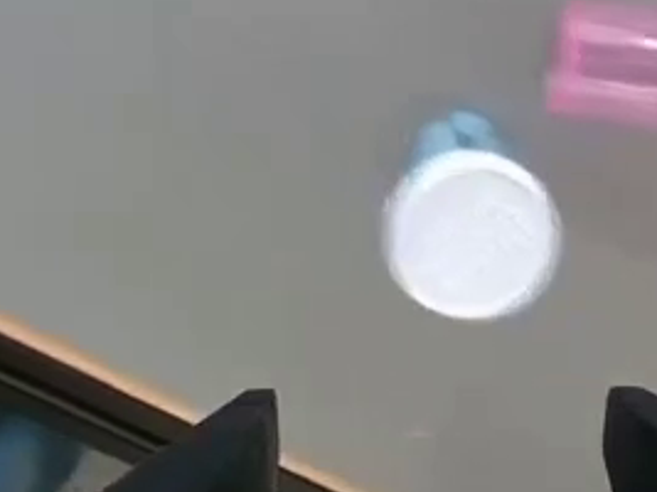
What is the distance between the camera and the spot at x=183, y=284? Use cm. Roughly 19.5 cm.
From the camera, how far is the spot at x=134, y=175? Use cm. It's about 18.8 cm away.
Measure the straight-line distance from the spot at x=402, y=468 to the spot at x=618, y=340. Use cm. roughly 6.4 cm
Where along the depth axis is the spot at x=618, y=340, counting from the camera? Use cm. It's roughly 18.4 cm from the lens.
